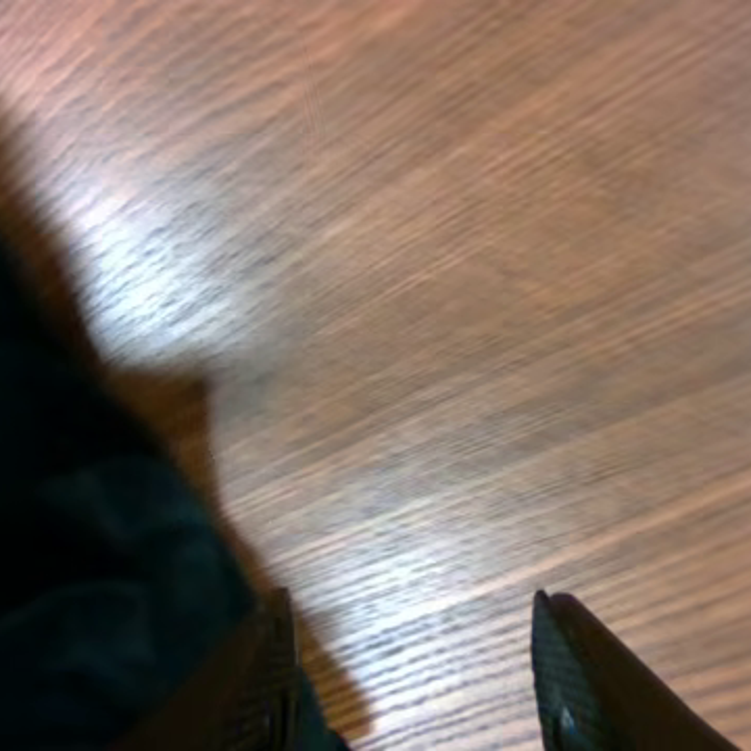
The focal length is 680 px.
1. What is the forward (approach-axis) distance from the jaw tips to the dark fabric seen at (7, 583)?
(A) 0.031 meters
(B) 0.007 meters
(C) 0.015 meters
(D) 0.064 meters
(D) 0.064 meters
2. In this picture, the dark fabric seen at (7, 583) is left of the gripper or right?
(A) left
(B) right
(A) left
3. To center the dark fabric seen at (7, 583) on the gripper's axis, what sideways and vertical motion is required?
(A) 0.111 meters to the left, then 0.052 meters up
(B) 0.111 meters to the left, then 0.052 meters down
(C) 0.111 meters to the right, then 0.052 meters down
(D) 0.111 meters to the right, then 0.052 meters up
(B) 0.111 meters to the left, then 0.052 meters down
